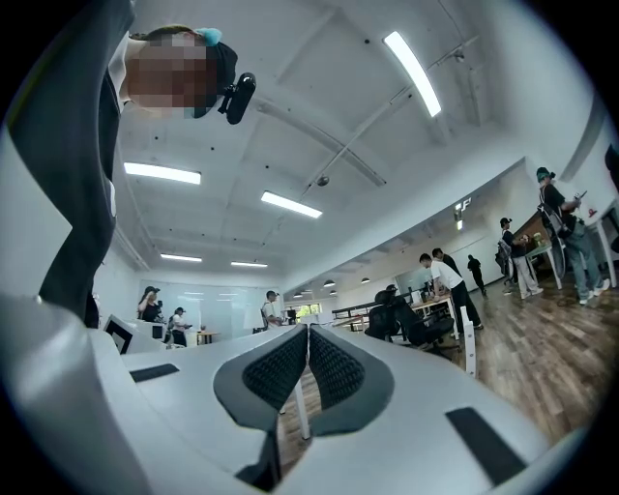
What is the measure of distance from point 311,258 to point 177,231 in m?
4.265

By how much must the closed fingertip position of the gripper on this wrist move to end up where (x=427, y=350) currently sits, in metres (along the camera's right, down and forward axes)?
(1.585, 1.265, 1.307)

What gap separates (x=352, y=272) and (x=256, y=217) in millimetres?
3965

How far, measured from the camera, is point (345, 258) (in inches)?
143.03

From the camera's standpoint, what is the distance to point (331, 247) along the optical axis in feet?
13.454

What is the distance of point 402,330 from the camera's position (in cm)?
229.4

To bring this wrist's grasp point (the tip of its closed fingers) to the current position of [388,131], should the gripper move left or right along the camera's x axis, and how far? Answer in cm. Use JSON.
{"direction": "right", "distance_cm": 133.8}

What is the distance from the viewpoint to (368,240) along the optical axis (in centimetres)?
316.1

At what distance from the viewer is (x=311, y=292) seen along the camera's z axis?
5.605 metres

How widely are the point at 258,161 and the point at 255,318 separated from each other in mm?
2530

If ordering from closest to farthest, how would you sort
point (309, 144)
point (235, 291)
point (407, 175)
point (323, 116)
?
point (323, 116), point (309, 144), point (407, 175), point (235, 291)

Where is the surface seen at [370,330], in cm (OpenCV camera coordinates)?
(63.6, 81.7, 136.1)

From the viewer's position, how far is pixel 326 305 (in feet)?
17.850

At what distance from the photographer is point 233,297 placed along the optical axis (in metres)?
4.738

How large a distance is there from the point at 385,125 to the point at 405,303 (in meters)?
2.913

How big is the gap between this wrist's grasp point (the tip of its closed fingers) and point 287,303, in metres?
5.760

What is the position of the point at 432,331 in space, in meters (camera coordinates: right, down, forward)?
(1.436, 0.926, 1.286)

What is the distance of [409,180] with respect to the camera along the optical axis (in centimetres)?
246.5

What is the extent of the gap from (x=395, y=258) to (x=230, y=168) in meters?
6.580

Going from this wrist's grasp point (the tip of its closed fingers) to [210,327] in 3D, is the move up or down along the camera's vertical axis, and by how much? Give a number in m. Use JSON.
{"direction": "down", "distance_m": 2.365}

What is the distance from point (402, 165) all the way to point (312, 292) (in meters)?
4.955

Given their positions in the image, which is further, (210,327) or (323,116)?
(210,327)

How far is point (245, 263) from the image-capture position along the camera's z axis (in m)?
4.244

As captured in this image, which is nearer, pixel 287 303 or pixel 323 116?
pixel 323 116

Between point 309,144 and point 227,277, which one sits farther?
point 227,277

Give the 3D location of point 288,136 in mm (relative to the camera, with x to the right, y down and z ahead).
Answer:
(-340, -1846, 1974)

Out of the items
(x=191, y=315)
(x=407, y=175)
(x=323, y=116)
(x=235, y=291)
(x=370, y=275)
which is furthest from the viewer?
(x=370, y=275)
